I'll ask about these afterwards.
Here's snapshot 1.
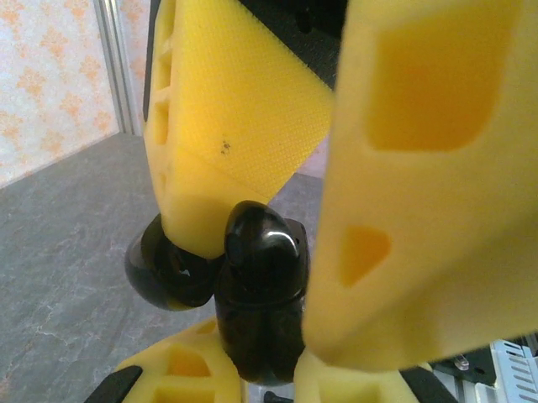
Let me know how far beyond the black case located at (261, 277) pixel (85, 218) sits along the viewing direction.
Depth-wise, pixel (85, 218) exceeds the black case located at (261, 277) by 48.0 centimetres.
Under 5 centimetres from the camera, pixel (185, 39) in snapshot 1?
no
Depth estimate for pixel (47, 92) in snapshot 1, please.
In camera coordinates, pixel (47, 92) in snapshot 1 has a depth of 66.6 centimetres.
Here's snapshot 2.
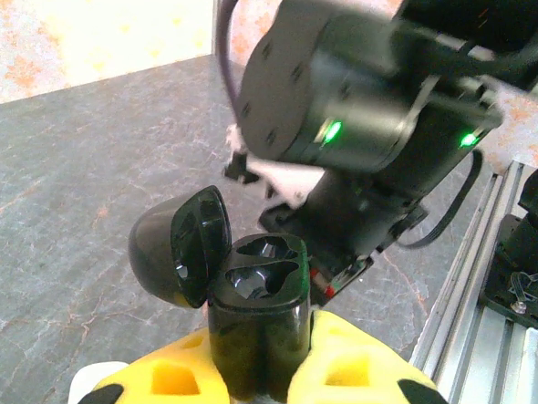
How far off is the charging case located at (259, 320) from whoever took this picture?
The charging case located at (259, 320) lies at roughly 6.4 centimetres from the camera.
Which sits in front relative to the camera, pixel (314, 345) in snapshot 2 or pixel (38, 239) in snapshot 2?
Of pixel (38, 239) in snapshot 2 and pixel (314, 345) in snapshot 2, the one nearer the lens is pixel (314, 345) in snapshot 2.
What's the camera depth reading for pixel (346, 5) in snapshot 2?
Pixel (346, 5) in snapshot 2 is at a depth of 12.5 centimetres.
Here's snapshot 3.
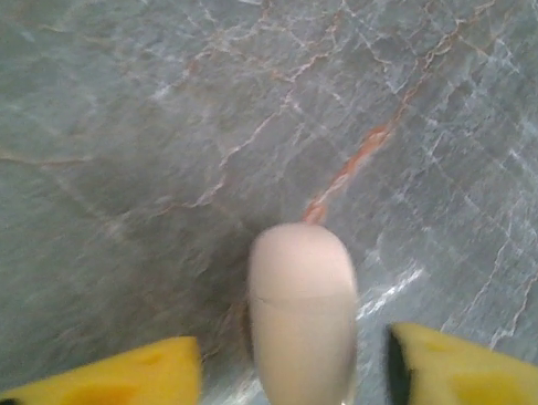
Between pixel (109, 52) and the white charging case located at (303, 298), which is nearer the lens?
Between the white charging case located at (303, 298) and pixel (109, 52), the one that comes first in depth is the white charging case located at (303, 298).
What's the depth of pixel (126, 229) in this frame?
Judging by eye, pixel (126, 229) is 12.0 centimetres from the camera.
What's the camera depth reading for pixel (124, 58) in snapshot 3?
Along the camera's viewing axis, pixel (124, 58) in snapshot 3 is 12.0 centimetres out.
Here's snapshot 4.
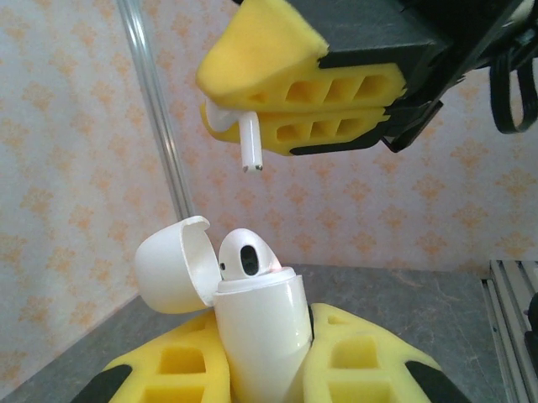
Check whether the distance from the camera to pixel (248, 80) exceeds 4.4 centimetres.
yes
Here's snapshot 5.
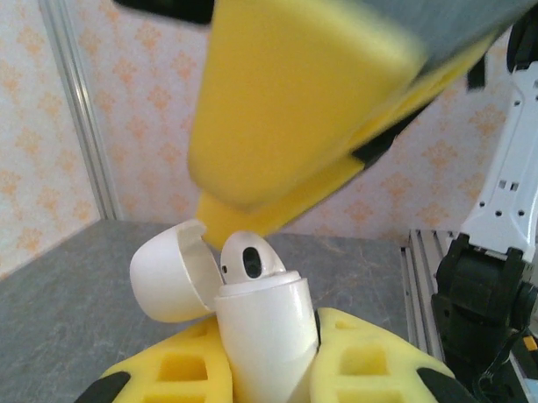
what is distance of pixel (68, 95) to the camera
Seen from the camera, pixel (68, 95) lies at a depth of 77.1 centimetres.
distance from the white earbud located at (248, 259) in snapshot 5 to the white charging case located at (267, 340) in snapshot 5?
The straight-line distance between the white earbud located at (248, 259) in snapshot 5 and the white charging case located at (267, 340) in snapshot 5 is 1.7 centimetres.
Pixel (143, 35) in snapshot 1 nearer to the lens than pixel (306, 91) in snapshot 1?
no
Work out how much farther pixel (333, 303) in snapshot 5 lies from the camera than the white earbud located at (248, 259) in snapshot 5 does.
Pixel (333, 303) in snapshot 5 sits deeper in the scene than the white earbud located at (248, 259) in snapshot 5, by 44.1 centimetres.
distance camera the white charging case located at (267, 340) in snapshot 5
Relative to the camera, the white charging case located at (267, 340) in snapshot 5 sits at a depth of 6.4 centimetres.
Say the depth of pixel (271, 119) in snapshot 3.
The depth of pixel (271, 119) in snapshot 3 is 13.1 centimetres.
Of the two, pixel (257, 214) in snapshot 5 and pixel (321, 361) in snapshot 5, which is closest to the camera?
Of pixel (257, 214) in snapshot 5 and pixel (321, 361) in snapshot 5, the shallower in depth is pixel (321, 361) in snapshot 5.
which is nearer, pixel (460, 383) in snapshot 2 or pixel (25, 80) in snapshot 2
Measured from the camera, the closer of pixel (460, 383) in snapshot 2 and pixel (25, 80) in snapshot 2 is pixel (460, 383) in snapshot 2.
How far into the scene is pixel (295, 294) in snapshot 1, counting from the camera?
The distance from the camera to pixel (295, 294) in snapshot 1 comes out to 6.6 centimetres.
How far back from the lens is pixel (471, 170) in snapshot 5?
The picture puts pixel (471, 170) in snapshot 5 at a depth of 63.4 centimetres.
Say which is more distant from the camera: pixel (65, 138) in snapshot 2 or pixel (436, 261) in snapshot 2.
In terms of distance to the camera, between pixel (65, 138) in snapshot 2 and pixel (436, 261) in snapshot 2 the larger belongs to pixel (65, 138) in snapshot 2.
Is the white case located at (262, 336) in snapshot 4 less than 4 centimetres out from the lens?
no
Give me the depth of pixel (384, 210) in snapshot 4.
From the lens, pixel (384, 210) in snapshot 4 is about 71.0 centimetres away.
